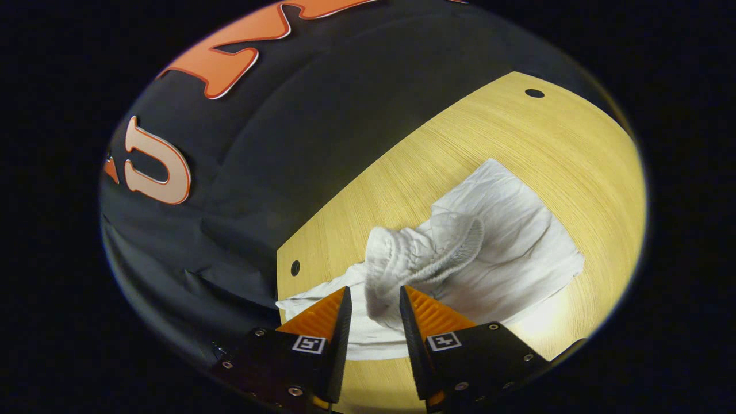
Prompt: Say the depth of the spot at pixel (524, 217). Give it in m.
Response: 0.169 meters.

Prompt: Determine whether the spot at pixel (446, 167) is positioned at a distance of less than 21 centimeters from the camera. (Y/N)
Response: N.

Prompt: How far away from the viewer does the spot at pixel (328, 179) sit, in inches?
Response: 17.8 inches.

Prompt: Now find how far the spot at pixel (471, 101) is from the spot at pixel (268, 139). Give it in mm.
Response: 482 millimeters.

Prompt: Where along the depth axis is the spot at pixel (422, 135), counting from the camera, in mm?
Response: 402 millimeters.

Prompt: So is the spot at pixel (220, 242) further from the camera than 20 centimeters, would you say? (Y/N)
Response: Y.

